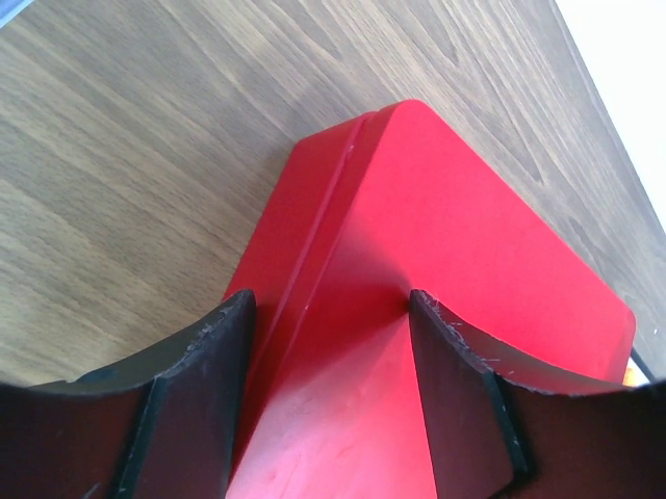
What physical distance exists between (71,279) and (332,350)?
0.344ft

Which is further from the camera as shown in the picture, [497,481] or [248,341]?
[248,341]

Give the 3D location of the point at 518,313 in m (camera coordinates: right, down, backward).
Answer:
(0.086, 0.031, -0.187)

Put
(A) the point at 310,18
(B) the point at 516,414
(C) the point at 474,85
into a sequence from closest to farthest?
(B) the point at 516,414, (A) the point at 310,18, (C) the point at 474,85

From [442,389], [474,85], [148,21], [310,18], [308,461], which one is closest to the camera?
[442,389]

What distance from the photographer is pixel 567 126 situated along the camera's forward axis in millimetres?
333

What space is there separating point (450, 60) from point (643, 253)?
0.33 metres

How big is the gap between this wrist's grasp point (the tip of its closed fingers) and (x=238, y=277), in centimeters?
5.1

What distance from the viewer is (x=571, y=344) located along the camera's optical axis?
21.7cm

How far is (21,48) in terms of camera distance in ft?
0.48

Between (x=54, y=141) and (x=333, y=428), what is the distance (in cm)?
14.4

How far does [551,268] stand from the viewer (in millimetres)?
200

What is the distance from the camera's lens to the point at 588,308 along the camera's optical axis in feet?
0.74

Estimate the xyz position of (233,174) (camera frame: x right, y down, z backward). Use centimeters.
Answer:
(-4.6, -3.3, -18.7)

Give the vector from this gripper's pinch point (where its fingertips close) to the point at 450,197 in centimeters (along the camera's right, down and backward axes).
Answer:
(4.7, -3.7, -0.7)

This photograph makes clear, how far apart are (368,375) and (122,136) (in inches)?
5.24

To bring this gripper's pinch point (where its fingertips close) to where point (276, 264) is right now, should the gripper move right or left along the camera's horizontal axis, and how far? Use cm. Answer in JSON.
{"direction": "left", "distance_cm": 2.0}

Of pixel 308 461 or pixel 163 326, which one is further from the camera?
pixel 163 326

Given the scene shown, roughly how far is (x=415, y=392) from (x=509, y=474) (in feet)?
0.30

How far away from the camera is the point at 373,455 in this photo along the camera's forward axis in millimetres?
145

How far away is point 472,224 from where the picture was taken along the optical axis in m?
0.16

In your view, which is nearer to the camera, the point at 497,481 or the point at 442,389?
the point at 497,481

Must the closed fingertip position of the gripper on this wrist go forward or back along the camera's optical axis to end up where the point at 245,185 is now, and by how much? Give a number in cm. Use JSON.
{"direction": "forward", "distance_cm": 4.1}

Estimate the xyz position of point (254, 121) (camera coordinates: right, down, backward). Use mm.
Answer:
(-37, -59, -192)

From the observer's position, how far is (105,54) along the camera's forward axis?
159 millimetres

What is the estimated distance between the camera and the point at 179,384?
0.08 meters

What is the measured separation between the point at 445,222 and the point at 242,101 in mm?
108
